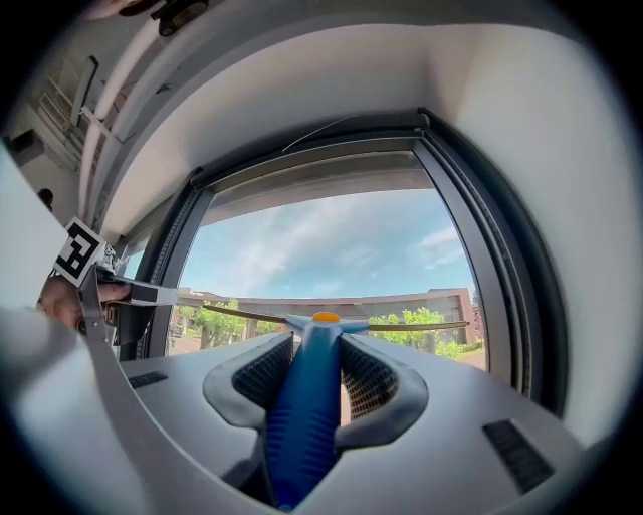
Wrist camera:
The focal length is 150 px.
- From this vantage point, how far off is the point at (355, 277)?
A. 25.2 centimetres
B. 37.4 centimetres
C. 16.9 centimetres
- B
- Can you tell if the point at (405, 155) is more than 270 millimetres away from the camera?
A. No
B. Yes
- B
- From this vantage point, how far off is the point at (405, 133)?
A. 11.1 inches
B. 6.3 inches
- A
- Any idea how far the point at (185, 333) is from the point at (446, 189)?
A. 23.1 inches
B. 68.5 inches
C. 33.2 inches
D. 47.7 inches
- C
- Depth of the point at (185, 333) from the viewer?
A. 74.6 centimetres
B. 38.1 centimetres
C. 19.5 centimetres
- B
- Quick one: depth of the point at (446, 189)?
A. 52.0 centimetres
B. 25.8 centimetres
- B
